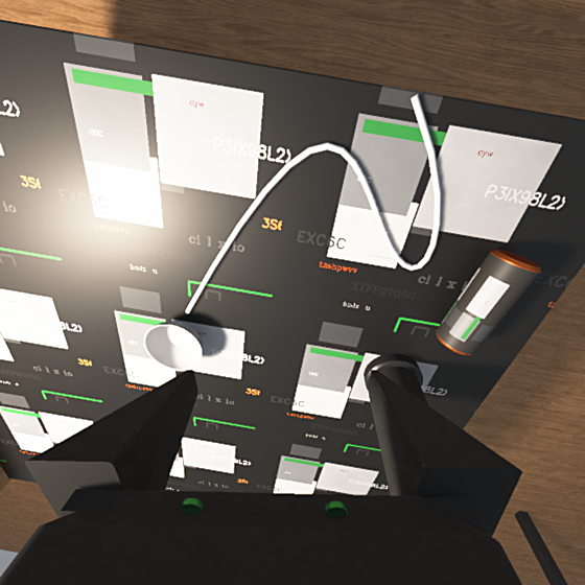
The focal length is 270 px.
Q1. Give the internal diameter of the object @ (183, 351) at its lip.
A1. ~88 mm.

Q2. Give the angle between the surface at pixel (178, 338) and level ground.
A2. ~1 degree.

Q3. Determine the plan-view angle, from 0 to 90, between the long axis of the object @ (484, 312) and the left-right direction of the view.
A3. ~74 degrees.

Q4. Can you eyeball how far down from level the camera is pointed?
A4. ~61 degrees.

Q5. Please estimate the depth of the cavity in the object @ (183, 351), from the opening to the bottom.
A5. ~31 mm.

